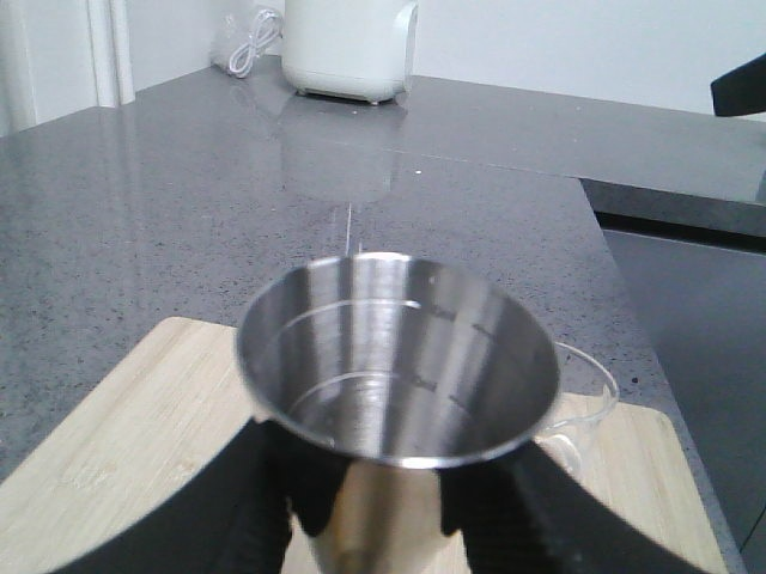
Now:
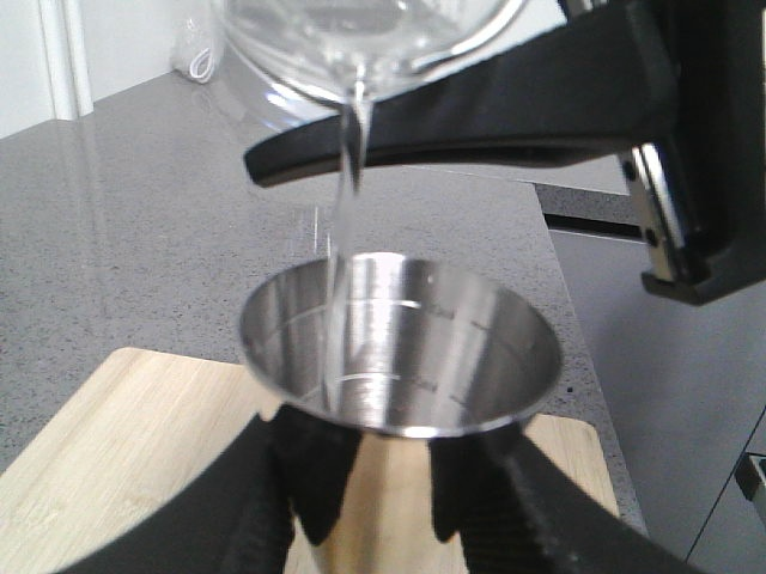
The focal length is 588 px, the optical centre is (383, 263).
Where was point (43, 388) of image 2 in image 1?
[89, 355]
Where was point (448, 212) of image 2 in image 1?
[493, 203]
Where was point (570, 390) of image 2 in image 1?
[635, 380]
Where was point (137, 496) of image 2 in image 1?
[189, 462]
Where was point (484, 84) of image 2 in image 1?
moved
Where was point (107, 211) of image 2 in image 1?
[150, 191]
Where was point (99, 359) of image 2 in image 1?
[146, 329]
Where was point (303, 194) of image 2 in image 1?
[345, 182]
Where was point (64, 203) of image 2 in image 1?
[107, 183]
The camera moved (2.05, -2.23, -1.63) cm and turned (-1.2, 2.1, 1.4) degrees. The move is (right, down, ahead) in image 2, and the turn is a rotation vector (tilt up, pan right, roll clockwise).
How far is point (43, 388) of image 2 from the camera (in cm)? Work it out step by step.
In image 1: (89, 355)
Lens distortion: small
Corrected for the turn = (89, 355) rotated by (1.2, -2.1, -1.4) degrees = (65, 352)
Disparity in y = 352 - 388 = -36 px
Pixels from centre = 352 - 263 = 89 px
Depth = (focal length * move down - pixels from centre * move ahead) / disparity = (588 * (-2.23) - 89 * (-1.63)) / (-36) = (-1311.24 - (-145.07)) / (-36) = -1166.17 / (-36) = 32.4 cm
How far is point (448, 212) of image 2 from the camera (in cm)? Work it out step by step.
In image 1: (493, 203)
Lens distortion: small
Corrected for the turn = (493, 203) rotated by (1.2, -2.1, -1.4) degrees = (469, 189)
Disparity in y = 189 - 212 = -23 px
Pixels from centre = 189 - 263 = -74 px
Depth = (focal length * move down - pixels from centre * move ahead) / disparity = (588 * (-2.23) - (-74) * (-1.63)) / (-23) = (-1311.24 - 120.62) / (-23) = -1431.86 / (-23) = 62.3 cm
